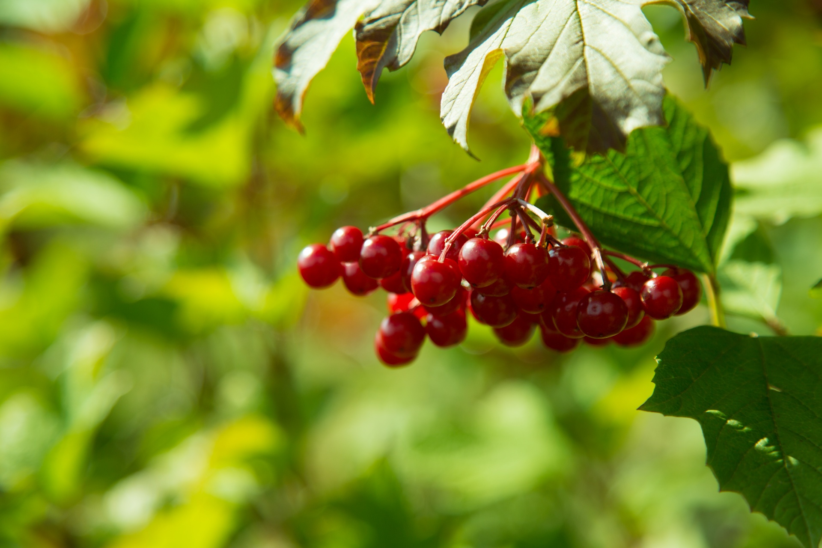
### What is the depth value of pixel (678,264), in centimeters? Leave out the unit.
17.4

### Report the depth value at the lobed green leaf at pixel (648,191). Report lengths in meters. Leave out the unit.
0.169

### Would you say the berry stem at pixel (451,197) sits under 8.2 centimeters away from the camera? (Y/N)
N

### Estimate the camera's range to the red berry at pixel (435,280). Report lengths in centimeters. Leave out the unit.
15.6

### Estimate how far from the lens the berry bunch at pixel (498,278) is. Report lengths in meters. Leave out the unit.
0.157

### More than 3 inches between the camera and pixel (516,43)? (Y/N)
Y

